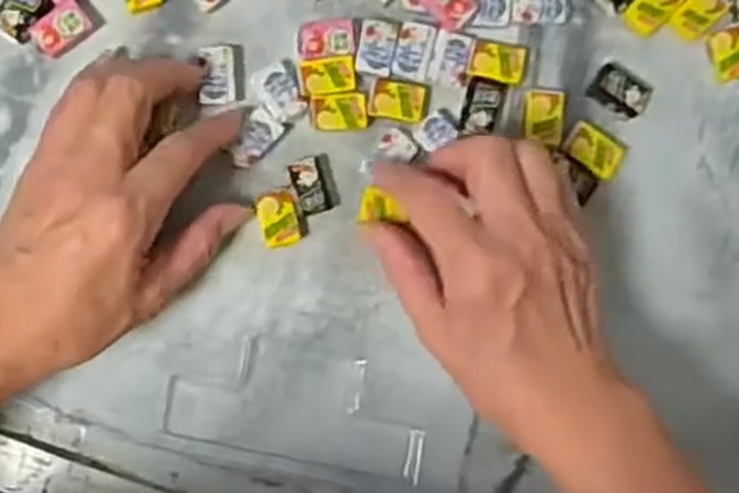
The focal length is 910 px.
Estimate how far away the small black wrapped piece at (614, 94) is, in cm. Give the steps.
Edge pixels: (594, 74), (647, 107)
True span: about 3.0 cm
Apparent span = sqrt((647 - 594)^2 + (107 - 74)^2) = 62 px
Distance = focal length * true span / apparent span = 910 * 3.0 / 62 = 44.0 cm
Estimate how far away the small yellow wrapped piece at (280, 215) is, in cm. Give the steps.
Edge pixels: (271, 192), (289, 248)
True span: about 2.7 cm
Apparent span = sqrt((289 - 271)^2 + (248 - 192)^2) = 59 px
Distance = focal length * true span / apparent span = 910 * 2.7 / 59 = 41.6 cm
